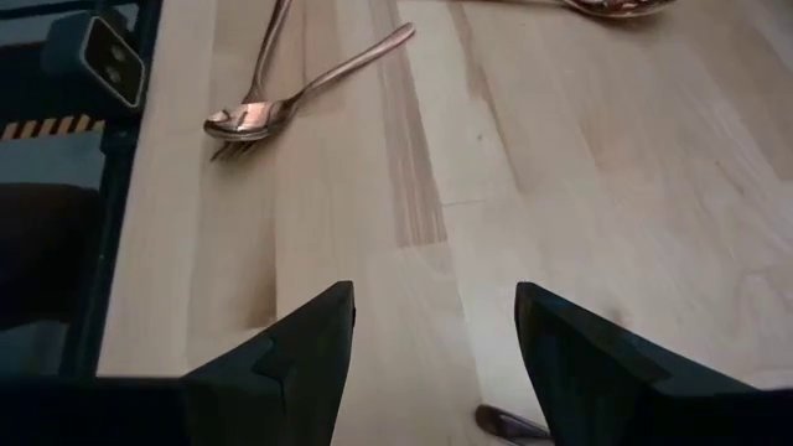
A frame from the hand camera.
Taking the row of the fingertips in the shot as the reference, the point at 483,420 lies below it.
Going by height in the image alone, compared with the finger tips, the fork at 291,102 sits higher.
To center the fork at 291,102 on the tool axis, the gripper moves 0.08 m left and 0.04 m up.
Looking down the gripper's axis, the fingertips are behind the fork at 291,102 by 0.18 m.
